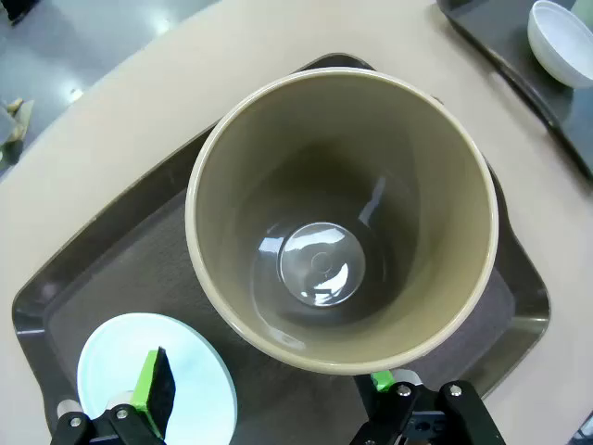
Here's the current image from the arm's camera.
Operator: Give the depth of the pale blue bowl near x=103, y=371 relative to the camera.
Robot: 0.195 m
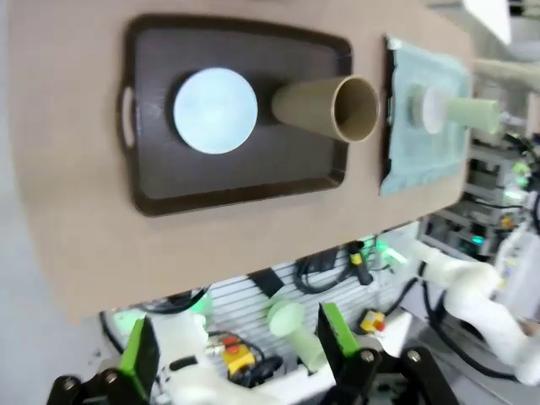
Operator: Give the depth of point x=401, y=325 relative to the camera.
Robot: 1.184 m
